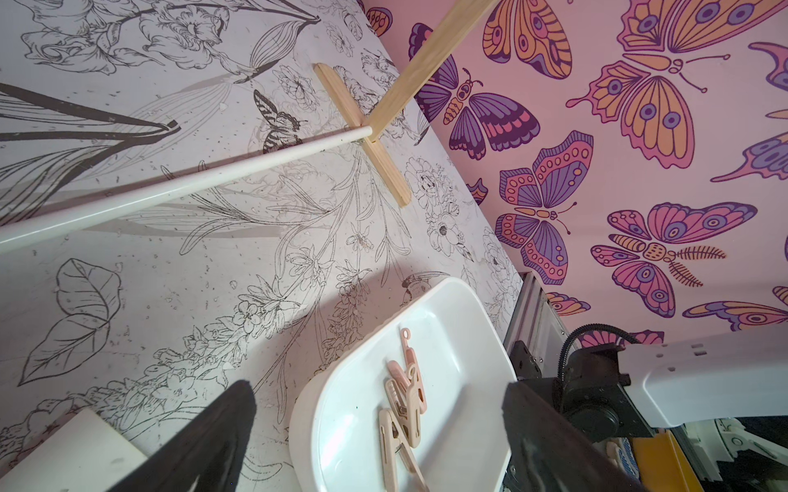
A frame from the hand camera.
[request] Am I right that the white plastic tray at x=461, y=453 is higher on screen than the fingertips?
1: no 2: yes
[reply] 1
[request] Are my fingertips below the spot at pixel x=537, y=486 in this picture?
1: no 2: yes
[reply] 1
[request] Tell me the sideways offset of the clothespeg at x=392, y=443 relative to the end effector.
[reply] 1.0 cm right
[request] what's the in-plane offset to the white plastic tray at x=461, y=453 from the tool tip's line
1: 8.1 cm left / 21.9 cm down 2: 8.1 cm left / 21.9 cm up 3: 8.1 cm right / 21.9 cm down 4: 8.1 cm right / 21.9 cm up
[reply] 3
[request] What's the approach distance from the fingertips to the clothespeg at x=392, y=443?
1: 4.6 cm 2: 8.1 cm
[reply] 2
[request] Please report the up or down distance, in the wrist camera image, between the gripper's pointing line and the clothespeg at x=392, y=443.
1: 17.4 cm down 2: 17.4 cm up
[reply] 1
